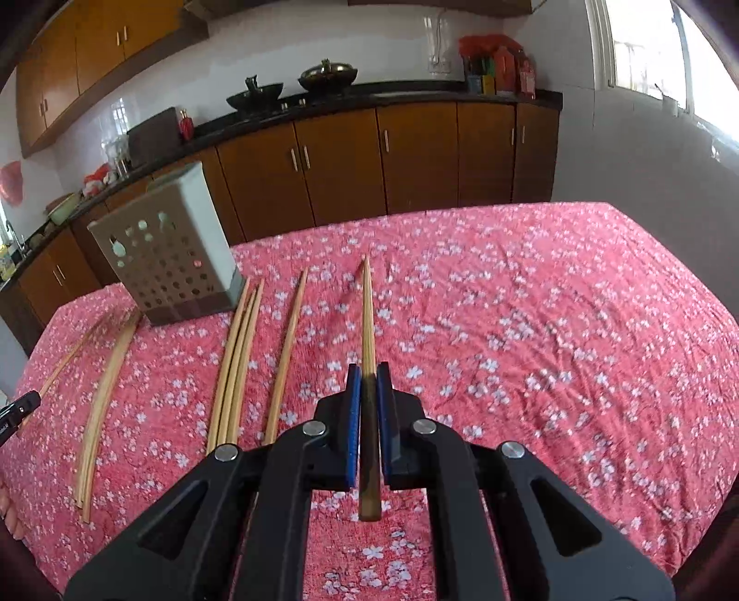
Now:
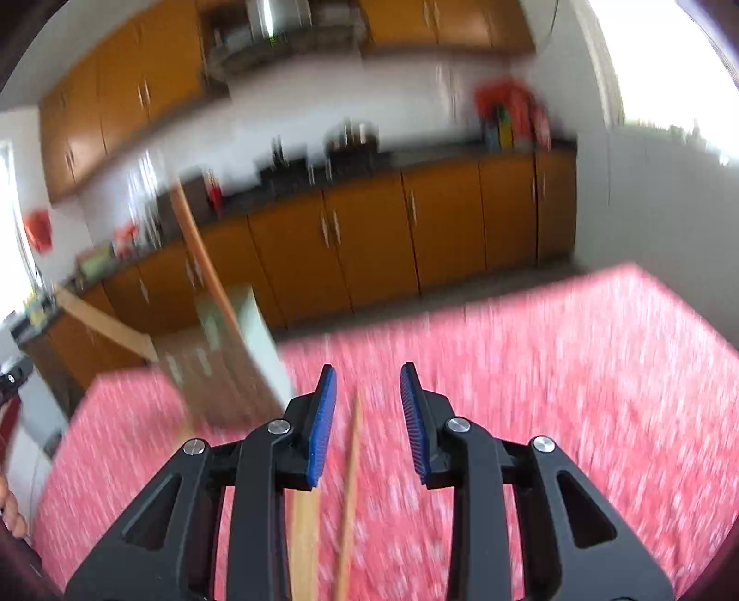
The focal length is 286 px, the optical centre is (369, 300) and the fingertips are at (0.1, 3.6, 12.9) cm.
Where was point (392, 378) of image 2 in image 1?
[343, 261]
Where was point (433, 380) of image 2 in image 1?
[387, 262]
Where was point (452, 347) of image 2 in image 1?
[411, 236]
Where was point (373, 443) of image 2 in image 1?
[314, 318]
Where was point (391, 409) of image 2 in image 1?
[338, 285]
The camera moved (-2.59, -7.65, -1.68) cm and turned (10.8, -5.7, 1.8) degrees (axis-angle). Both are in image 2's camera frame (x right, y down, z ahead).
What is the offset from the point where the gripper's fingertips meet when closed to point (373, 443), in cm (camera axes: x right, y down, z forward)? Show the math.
In image 1: (314, 318)
Lens distortion: too large to triangulate
Estimated depth ≈ 25.3 cm
Right of the camera ≈ 0.4 cm
Down from the camera ≈ 13.9 cm
Offset = (right, down, depth) − fingertips = (0.4, 13.9, 25.3) − (0.1, 3.6, 12.9) = (0.3, 10.3, 12.4) cm
Is that point where the fingertips would close? no
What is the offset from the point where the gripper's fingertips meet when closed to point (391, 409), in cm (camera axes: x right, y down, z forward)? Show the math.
In image 1: (338, 285)
Lens distortion: too large to triangulate
Estimated depth ≈ 28.6 cm
Right of the camera ≈ 2.4 cm
Down from the camera ≈ 11.5 cm
Offset = (right, down, depth) − fingertips = (2.4, 11.5, 28.6) − (0.1, 3.6, 12.9) = (2.3, 7.9, 15.7) cm
Is that point where the fingertips would close? no
